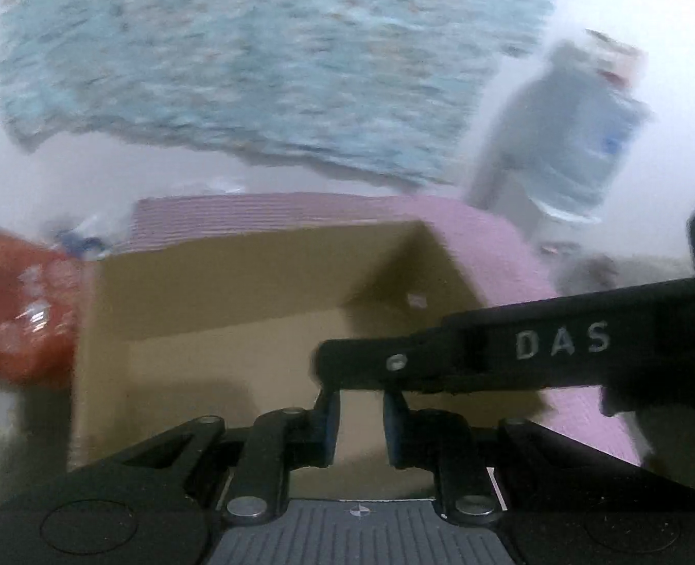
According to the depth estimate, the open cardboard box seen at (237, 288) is 33.4 cm from the camera.
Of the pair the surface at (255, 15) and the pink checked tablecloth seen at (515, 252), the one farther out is the surface at (255, 15).
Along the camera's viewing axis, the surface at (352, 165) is 99.4 cm out.
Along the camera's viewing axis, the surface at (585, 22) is 75.8 cm out.
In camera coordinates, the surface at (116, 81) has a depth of 65.6 cm.
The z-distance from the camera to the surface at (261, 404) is 31.3 cm.
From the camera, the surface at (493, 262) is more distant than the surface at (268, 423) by 41.8 cm.
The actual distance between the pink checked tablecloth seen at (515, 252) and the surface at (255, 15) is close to 69.0 cm.
